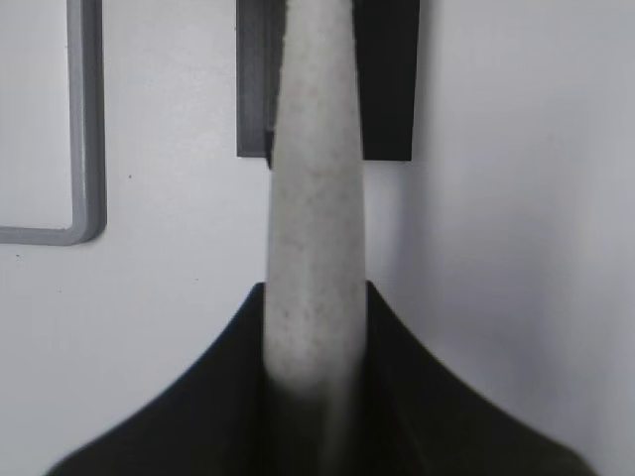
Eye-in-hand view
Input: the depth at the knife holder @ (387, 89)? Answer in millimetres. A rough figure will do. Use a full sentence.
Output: The z-distance from the camera to the knife holder @ (387, 89) is 211mm.
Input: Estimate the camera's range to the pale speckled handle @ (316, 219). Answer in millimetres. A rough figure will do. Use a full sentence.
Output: The distance from the camera to the pale speckled handle @ (316, 219) is 84mm.
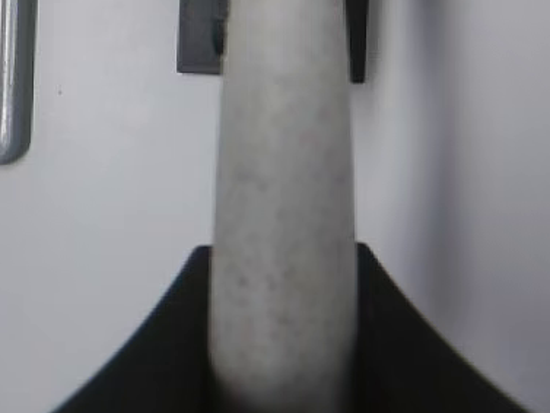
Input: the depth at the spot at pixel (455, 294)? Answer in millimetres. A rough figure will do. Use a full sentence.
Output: The z-distance from the camera to the spot at pixel (455, 294) is 306mm.
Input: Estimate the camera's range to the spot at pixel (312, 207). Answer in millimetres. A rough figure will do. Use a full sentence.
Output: The distance from the camera to the spot at pixel (312, 207) is 85mm.
